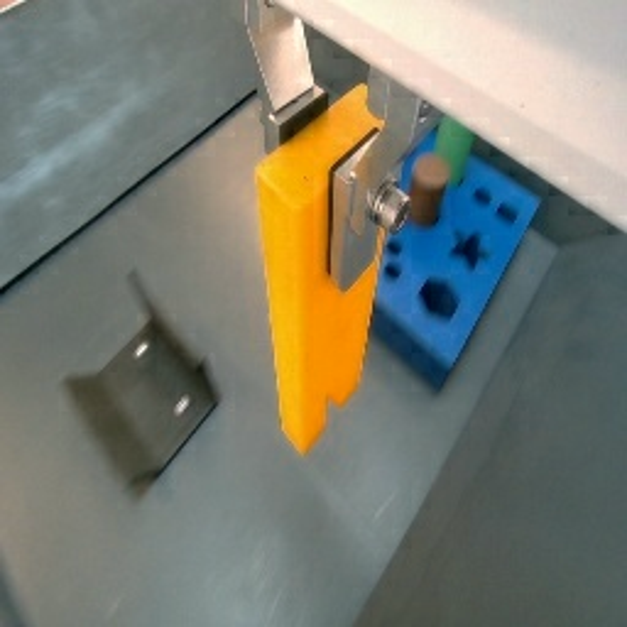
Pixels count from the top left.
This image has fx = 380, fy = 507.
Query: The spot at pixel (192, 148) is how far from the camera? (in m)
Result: 0.595
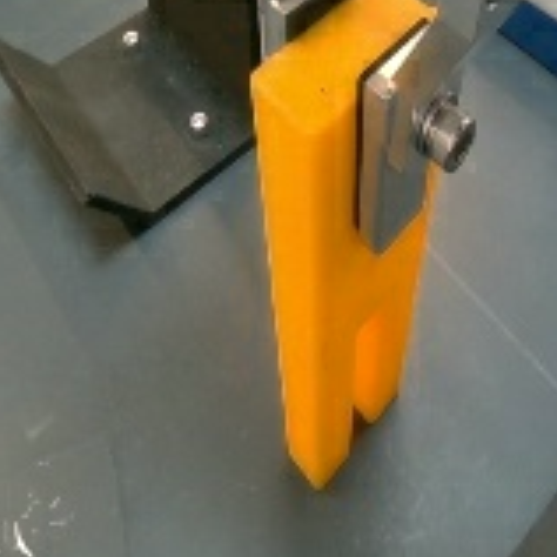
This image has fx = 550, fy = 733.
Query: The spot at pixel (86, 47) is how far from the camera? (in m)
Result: 0.358
